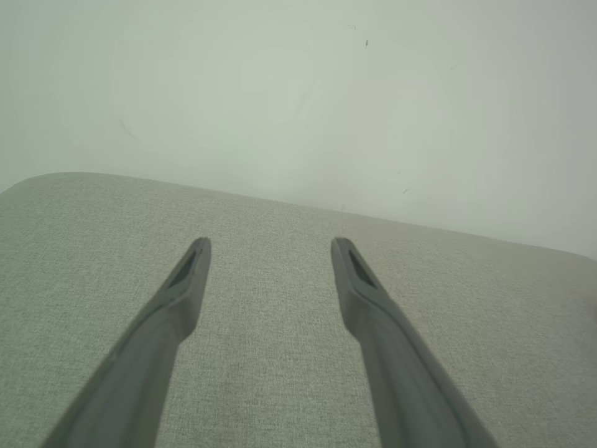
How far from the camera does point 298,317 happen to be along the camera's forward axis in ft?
0.881

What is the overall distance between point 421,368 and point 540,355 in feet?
1.116

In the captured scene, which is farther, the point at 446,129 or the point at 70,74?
the point at 446,129

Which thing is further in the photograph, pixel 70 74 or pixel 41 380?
pixel 70 74

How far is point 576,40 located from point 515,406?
62.0cm

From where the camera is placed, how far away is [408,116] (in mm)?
570

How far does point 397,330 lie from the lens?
0.237 ft

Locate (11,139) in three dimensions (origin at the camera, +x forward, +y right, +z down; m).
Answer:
(0.503, -0.544, -0.161)

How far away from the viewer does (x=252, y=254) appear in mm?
323

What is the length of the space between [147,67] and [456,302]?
0.563 metres

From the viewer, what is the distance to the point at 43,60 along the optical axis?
0.446 metres

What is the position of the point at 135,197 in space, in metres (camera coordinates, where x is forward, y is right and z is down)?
(0.370, -0.210, -0.034)

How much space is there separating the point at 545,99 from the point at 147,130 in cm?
73.8

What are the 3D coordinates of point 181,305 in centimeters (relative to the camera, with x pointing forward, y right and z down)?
(8.0, -3.2, 2.2)

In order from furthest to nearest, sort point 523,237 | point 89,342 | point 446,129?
point 523,237 → point 446,129 → point 89,342

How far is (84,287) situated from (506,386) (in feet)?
1.203

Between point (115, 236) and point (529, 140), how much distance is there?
29.21 inches

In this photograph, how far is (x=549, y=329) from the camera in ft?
1.152

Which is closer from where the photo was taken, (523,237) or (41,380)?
(41,380)

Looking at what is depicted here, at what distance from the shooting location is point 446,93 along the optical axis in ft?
1.825

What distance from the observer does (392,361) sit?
2.65 inches

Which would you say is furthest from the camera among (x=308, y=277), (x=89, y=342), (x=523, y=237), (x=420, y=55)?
(x=523, y=237)

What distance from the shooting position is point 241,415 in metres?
0.196
